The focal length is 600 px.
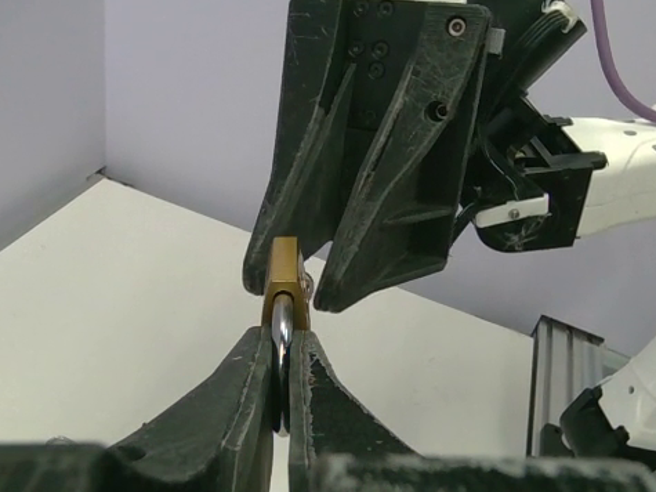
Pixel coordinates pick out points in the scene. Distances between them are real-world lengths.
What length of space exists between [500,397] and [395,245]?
0.580 m

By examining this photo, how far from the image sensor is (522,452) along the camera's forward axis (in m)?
0.681

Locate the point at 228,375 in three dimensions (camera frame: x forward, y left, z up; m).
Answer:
(0.106, 0.018, -0.023)

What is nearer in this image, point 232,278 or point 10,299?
point 10,299

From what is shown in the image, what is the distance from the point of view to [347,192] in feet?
0.826

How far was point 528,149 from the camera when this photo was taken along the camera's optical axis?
1.115 feet

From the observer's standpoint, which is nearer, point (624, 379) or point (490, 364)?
point (624, 379)

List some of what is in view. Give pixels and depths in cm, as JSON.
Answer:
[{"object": "silver shackle", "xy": [281, 342], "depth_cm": 13.0}, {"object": "padlock", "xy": [283, 266], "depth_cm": 15.9}]

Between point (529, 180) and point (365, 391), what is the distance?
0.436 m

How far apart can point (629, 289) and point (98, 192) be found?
778mm

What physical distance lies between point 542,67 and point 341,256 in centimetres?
17.4

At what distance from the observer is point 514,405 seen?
2.418 feet

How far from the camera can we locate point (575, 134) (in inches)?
14.11

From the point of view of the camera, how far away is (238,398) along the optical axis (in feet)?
0.310

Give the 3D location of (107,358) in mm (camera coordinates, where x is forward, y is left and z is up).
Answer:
(659, 249, -127)

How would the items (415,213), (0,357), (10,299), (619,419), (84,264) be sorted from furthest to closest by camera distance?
(84,264)
(10,299)
(0,357)
(619,419)
(415,213)

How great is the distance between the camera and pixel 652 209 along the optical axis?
0.362 meters

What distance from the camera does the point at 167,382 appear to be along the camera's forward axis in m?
0.651
